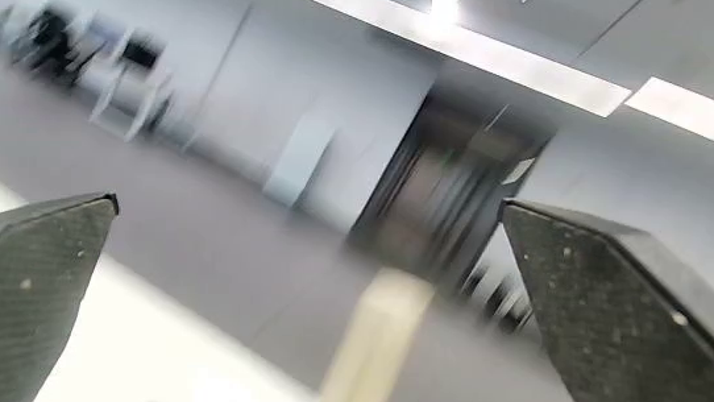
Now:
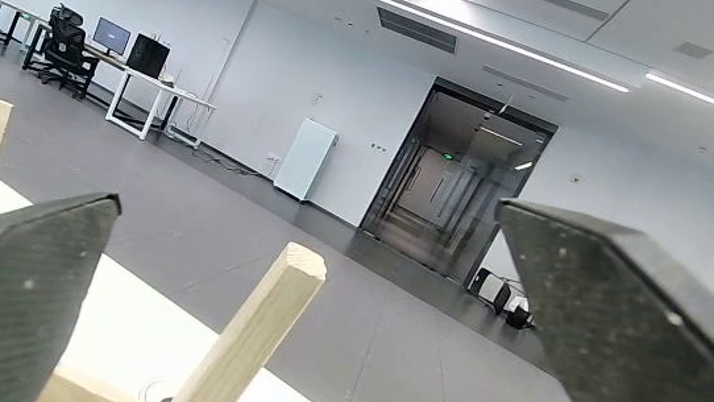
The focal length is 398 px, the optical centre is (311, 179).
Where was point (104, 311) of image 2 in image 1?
hidden
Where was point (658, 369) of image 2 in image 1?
on the gripper
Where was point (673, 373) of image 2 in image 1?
on the gripper
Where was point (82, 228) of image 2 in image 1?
on the gripper
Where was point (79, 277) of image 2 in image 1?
on the gripper
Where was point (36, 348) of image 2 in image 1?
on the gripper
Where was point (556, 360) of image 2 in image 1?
on the gripper
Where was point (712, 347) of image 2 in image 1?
on the gripper
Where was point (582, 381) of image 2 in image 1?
on the gripper
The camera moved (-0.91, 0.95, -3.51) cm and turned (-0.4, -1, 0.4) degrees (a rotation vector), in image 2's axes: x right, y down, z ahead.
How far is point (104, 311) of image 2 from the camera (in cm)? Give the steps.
Match in image 1: hidden, so can't triangulate
Depth by eye ≈ 41.8 cm
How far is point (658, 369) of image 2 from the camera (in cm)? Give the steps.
Match in image 1: it moves with the camera, so can't triangulate
Depth by eye ≈ 6.3 cm
